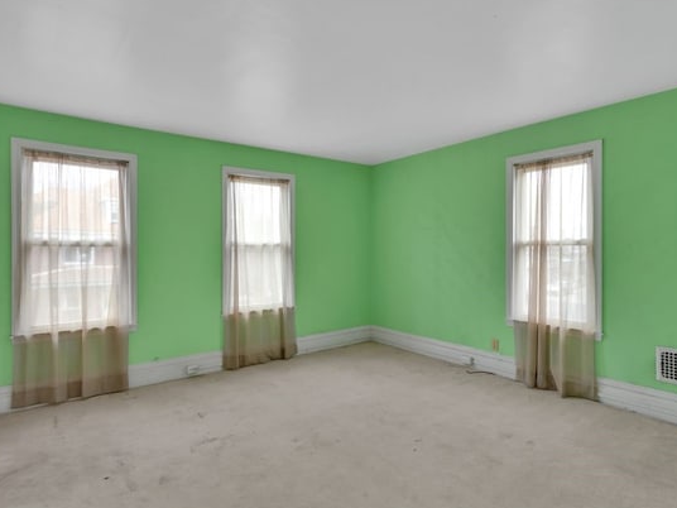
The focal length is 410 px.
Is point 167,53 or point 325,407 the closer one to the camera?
point 167,53

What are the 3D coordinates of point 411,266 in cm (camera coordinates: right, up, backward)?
(99, -16, -564)

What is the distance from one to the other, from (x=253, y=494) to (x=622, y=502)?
205 centimetres

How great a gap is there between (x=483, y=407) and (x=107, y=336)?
11.7 ft

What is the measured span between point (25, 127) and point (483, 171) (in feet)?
15.0

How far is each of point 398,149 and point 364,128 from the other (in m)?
1.07

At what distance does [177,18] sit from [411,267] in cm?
415

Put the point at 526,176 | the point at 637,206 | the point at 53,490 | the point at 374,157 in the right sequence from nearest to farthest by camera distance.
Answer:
the point at 53,490
the point at 637,206
the point at 526,176
the point at 374,157

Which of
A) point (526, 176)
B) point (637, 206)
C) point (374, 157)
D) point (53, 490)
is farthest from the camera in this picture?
point (374, 157)

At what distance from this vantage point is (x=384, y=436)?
10.1ft

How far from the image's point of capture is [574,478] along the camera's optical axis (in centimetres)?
254

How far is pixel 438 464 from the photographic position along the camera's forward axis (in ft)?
8.82

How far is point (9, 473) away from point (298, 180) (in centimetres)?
402

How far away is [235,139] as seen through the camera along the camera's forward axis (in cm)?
469

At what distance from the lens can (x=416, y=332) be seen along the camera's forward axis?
5538 mm

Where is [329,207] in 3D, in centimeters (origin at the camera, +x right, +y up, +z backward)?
(-13, 65, -575)

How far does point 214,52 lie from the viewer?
2.65 m

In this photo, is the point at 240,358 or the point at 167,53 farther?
the point at 240,358

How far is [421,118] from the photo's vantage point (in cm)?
404

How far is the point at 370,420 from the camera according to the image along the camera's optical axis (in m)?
3.38

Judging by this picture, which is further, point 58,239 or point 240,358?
point 240,358

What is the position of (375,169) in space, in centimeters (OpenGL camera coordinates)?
(56, 126, -618)

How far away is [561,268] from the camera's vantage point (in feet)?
13.1
